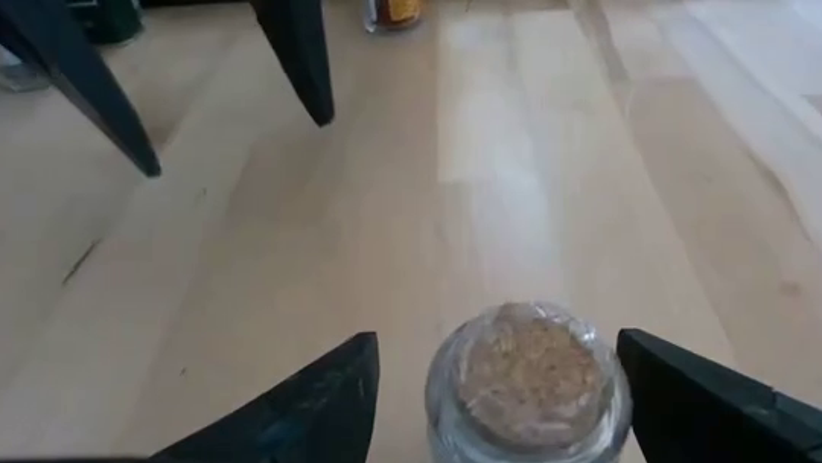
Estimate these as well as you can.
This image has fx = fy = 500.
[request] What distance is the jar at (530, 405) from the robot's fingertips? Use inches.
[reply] I'd put it at 0.9 in.
